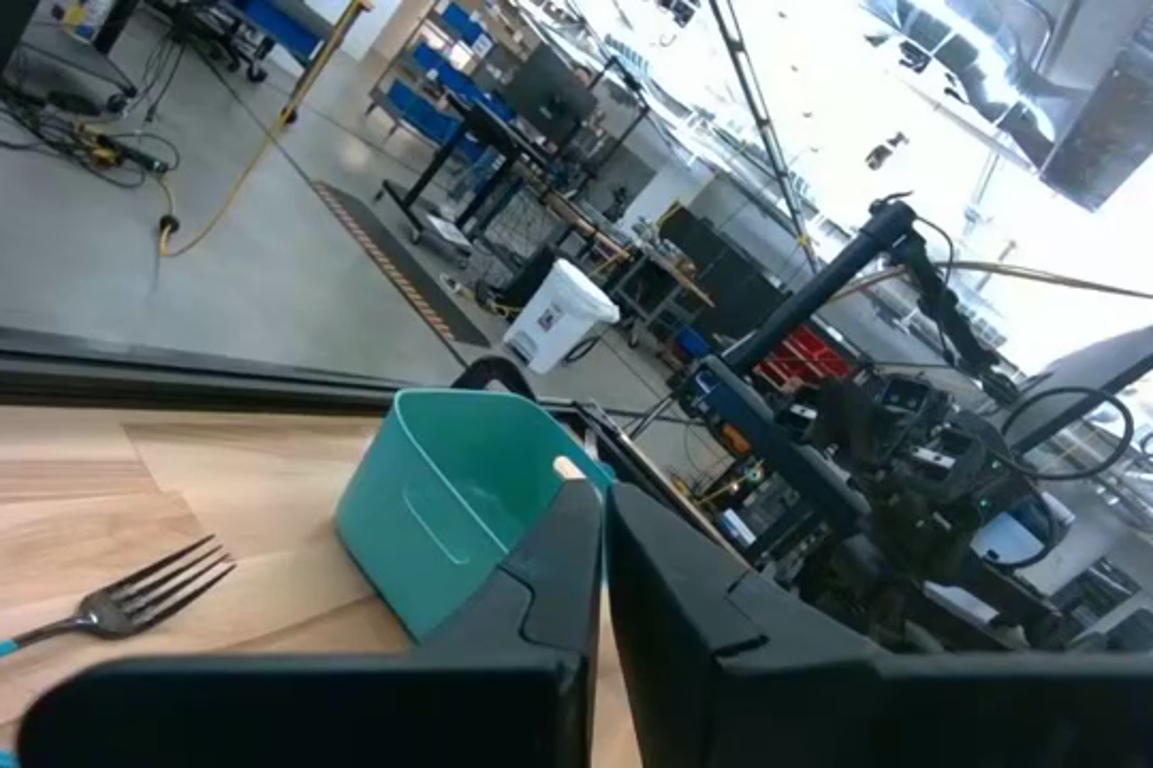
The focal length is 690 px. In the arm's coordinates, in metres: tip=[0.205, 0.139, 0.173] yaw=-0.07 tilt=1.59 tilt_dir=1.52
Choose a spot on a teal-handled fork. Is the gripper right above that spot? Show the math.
Teal-handled fork: at (141, 598)
Going straight down, the gripper lands: below the picture
Gap right in the picture ≈ -0.059 m
Gap up in the picture ≈ 0.123 m
Picture right, in the arm's axes = (cos(yaw), sin(yaw)) = (cos(-0.07), sin(-0.07)) = (0.998, -0.070)
Picture up, in the arm's axes = (-sin(yaw), cos(yaw)) = (0.070, 0.998)
Move = gap right * picture right + gap up * picture up = -0.059 * (0.998, -0.070) + 0.123 * (0.070, 0.998) = (-0.050, 0.127) m
New position = tip + move = (0.205, 0.139) + (-0.050, 0.127) = (0.155, 0.266) m
Length of the move = sqrt((-0.050)^2 + 0.127^2) = 0.136 m
Lined up (within 0.02 m)? 0.136 >= 0.02, so no
